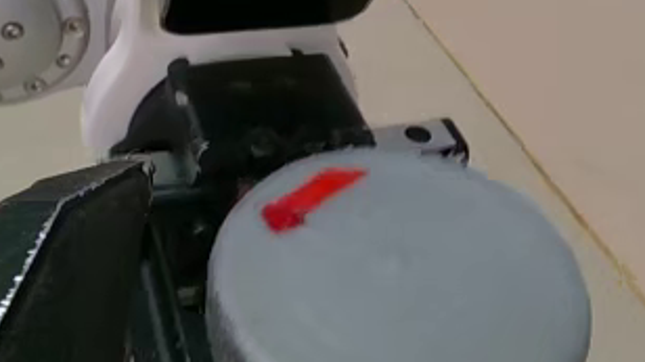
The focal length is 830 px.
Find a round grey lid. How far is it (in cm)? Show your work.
Position in the image: (403, 331)
Opposite edges: (208, 311), (588, 325)
Size in pixels = √((588 − 208)² + (325 − 311)²) = 380 px
Actual size ≈ 4.4 cm
Depth = focal length × actual size ÷ size in pixels = 830 × 4.4 ÷ 380 = 9.6 cm
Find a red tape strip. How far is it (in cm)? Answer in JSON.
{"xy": [285, 212], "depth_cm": 10.5}
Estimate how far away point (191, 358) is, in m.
0.121
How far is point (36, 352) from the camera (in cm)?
6.6
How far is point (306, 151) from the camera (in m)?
0.150
